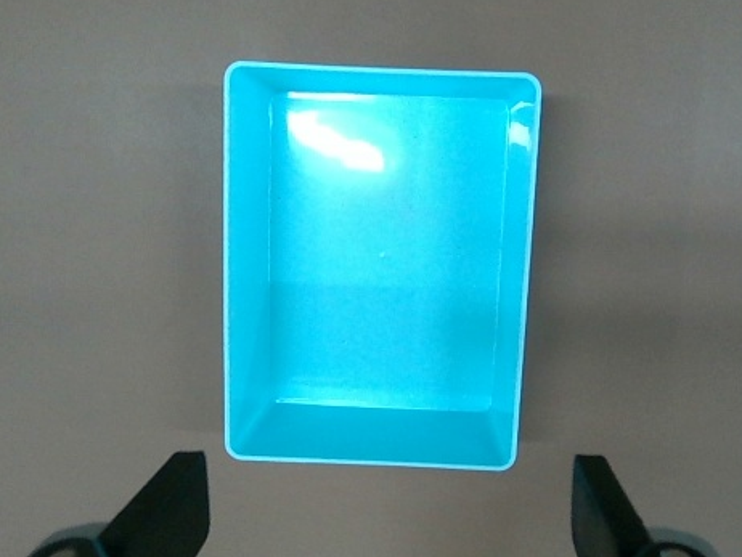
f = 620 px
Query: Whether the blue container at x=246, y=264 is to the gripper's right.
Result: nope
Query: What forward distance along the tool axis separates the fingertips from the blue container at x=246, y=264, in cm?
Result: About 37.0 cm, forward only.
